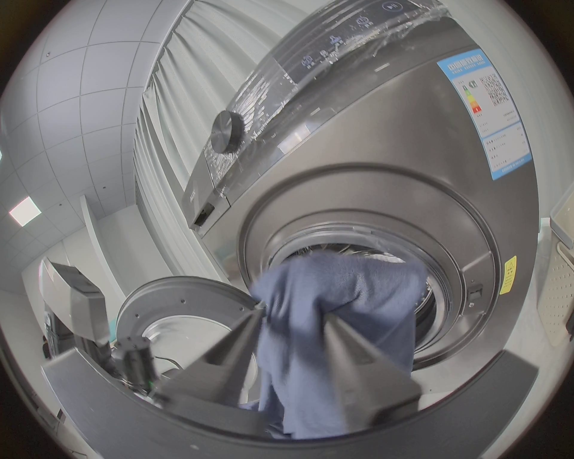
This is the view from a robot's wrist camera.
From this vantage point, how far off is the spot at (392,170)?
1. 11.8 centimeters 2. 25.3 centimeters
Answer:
1
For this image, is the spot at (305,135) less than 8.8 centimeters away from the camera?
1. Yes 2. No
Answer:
2
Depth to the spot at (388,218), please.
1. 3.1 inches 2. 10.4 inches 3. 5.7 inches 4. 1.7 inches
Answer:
3
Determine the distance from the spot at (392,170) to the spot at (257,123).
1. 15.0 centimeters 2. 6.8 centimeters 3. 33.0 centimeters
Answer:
1
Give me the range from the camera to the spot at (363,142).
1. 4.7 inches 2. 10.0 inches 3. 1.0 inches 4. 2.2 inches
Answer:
1
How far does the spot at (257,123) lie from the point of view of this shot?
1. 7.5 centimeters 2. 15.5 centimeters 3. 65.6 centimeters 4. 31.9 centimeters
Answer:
2
